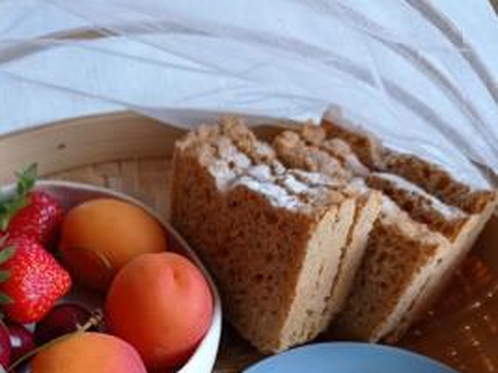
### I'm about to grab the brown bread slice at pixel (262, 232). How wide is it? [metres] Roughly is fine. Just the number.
0.08

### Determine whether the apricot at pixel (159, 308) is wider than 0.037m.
Yes.

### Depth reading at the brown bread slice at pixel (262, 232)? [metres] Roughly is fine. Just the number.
0.71

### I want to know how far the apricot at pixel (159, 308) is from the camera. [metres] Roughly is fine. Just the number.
0.68

